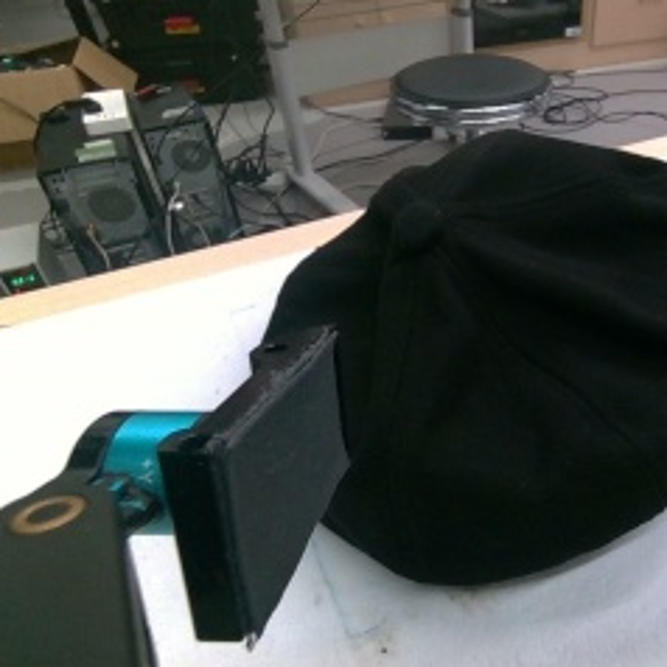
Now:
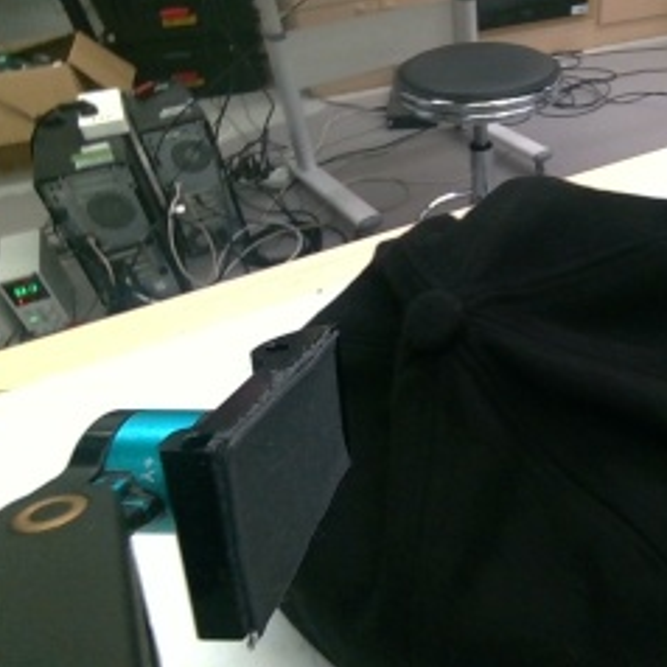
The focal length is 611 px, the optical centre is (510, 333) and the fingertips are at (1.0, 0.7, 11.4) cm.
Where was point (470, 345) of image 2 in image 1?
[446, 246]
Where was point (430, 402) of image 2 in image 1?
[410, 290]
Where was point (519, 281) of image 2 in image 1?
[490, 203]
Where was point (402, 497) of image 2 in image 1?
[384, 363]
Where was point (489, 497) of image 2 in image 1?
[457, 365]
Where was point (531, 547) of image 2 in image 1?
[490, 406]
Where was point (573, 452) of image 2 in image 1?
[529, 336]
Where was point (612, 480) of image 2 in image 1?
[561, 359]
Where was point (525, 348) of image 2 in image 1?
[491, 250]
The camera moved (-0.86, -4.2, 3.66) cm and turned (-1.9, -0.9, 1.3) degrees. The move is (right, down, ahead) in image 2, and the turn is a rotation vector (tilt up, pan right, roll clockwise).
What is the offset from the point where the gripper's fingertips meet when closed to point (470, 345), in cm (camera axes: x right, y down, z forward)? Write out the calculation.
In image 1: (446, 246)
Lens distortion: small
Without the rotation = (446, 246) rotated by (1.9, 0.9, -1.3) degrees = (453, 227)
Shift in y = 227 - 345 = -118 px
Pixels from centre = 227 - 333 = -106 px
Depth = (focal length * move down - pixels from centre * move ahead) / shift = (611 * (-4.2) - (-106) * 3.66) / (-118) = (-2566.2 - (-387.96)) / (-118) = -2178.24 / (-118) = 18.5 cm
Right of the camera = (x - centre x) * depth / focal length = (470 - 510) * 18.5 / 611 = -1.2 cm
Down from the camera = (y - centre y) * depth / focal length = (345 - 333) * 18.5 / 611 = 0.4 cm
From the fingertips = (right, down, depth) - fingertips = (-1.2, 0.4, 18.5) - (1.0, 0.7, 11.4) = (-2.2, -0.3, 7.1) cm
Is that point where the fingertips would close? no
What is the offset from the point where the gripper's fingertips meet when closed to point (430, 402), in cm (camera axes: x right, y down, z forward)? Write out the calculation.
In image 1: (410, 290)
Lens distortion: small
Without the rotation = (410, 290) rotated by (1.9, 0.9, -1.3) degrees = (418, 272)
Shift in y = 272 - 402 = -130 px
Pixels from centre = 272 - 333 = -61 px
Depth = (focal length * move down - pixels from centre * move ahead) / shift = (611 * (-4.2) - (-61) * 3.66) / (-130) = (-2566.2 - (-223.26)) / (-130) = -2342.94 / (-130) = 18.0 cm
Right of the camera = (x - centre x) * depth / focal length = (430 - 510) * 18.0 / 611 = -2.4 cm
Down from the camera = (y - centre y) * depth / focal length = (402 - 333) * 18.0 / 611 = 2.0 cm
From the fingertips = (right, down, depth) - fingertips = (-2.4, 2.0, 18.0) - (1.0, 0.7, 11.4) = (-3.4, 1.3, 6.6) cm
Is that point where the fingertips would close? no
